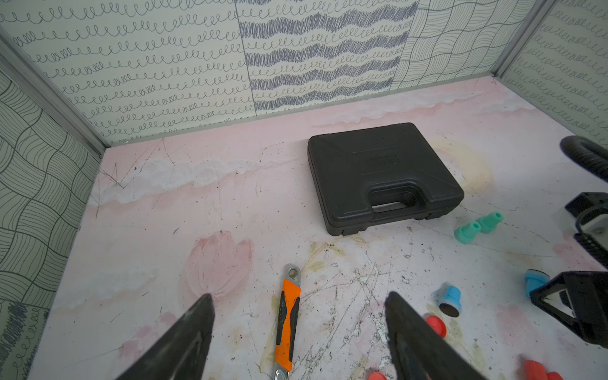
Is the spot at (241, 315) more distant from the camera than 0.7 m? Reply YES or NO. Answer: NO
Pick the nearer of the spot at (366, 221) and the spot at (232, 120). Answer: spot at (366, 221)
Tell me if the spot at (85, 63) is farther away than the spot at (337, 70). Reply YES or NO. Answer: NO
What distance separates the spot at (361, 34) from the camera? (in meters) Leave out the unit. Answer: 0.511
Depth reading at the spot at (272, 156)? (in meters) Leave out the unit. Answer: 0.486
Judging from the image, how far is the spot at (337, 70) from the spot at (366, 221)? (in meters) Leave out the unit. Answer: 0.404
